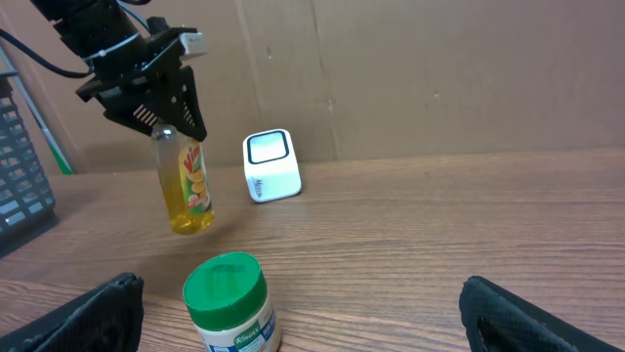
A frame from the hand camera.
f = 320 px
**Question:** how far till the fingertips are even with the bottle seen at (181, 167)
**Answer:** approximately 25.3cm

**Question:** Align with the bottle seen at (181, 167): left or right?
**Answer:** left

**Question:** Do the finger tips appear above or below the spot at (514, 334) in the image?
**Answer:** above

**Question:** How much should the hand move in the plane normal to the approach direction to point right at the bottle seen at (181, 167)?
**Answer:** left by 14.6cm, down by 6.9cm

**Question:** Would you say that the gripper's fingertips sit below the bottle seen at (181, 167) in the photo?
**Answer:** yes

